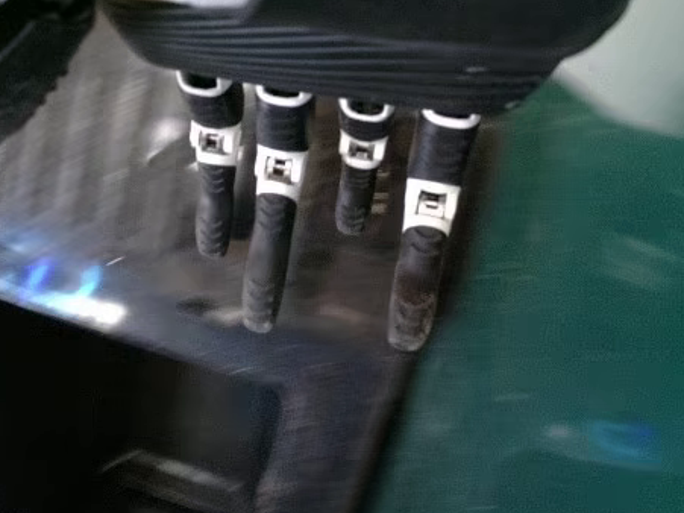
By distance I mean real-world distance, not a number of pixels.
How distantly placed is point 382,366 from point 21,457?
0.904 feet

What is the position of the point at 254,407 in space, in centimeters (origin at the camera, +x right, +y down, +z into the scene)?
(-8.4, 14.8, 52.7)

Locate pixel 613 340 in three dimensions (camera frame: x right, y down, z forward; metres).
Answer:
(0.131, 0.043, 0.249)

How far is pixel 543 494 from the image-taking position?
0.262 meters

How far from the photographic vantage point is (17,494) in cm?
32.8

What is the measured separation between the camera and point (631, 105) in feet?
0.762

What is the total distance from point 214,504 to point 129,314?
37.8 cm

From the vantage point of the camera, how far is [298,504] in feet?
0.745

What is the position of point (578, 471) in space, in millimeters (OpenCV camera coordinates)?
(121, 112, 260)

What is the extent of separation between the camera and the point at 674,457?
0.830ft

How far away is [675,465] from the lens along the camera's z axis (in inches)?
9.96

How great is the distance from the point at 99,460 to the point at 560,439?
39.5 centimetres

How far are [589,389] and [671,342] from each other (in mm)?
48

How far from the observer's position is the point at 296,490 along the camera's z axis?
22.5cm

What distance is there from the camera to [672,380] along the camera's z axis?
0.818ft

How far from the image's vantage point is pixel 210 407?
1.731 ft
